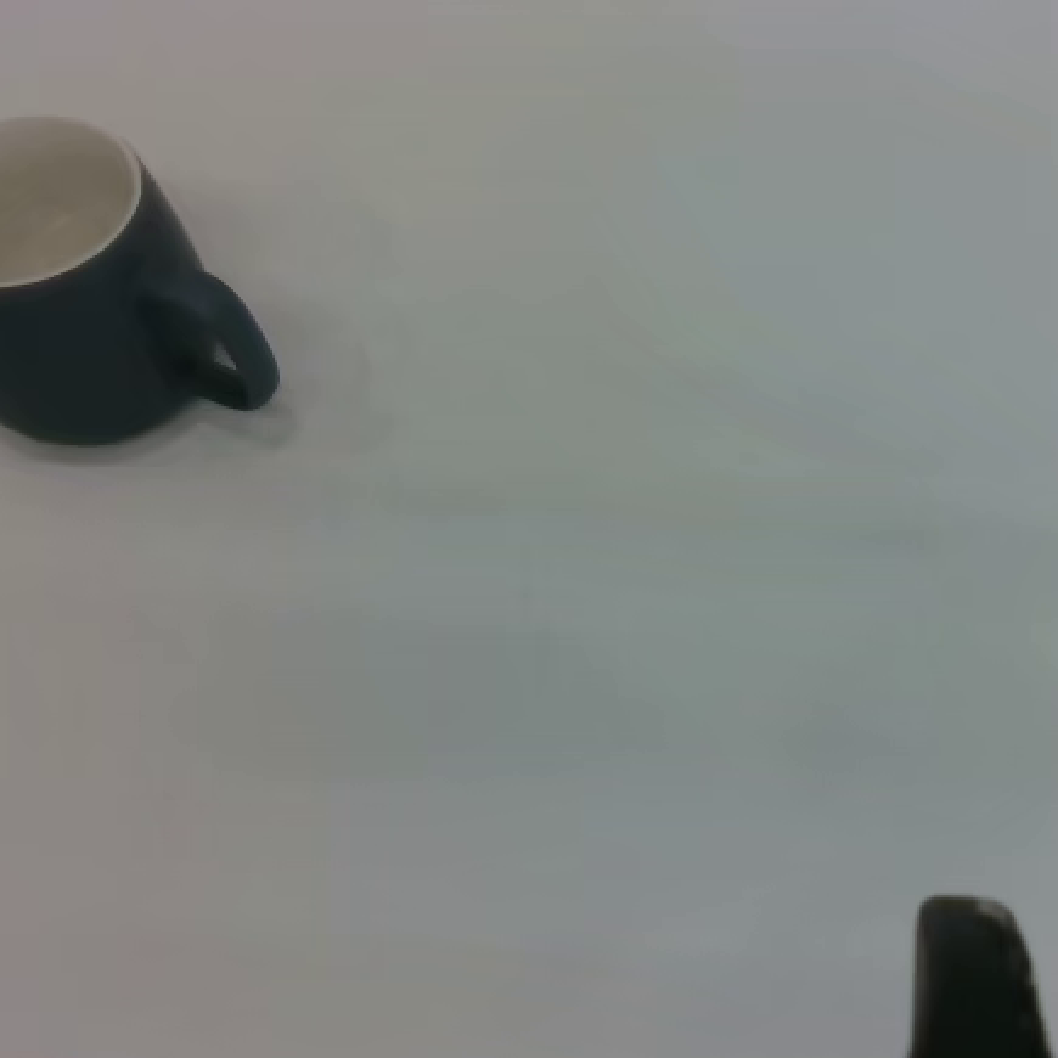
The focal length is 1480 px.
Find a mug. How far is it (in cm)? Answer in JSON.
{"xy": [98, 327], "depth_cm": 50.5}
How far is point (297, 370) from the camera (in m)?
0.577
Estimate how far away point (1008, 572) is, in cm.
53.9
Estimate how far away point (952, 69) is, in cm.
66.1
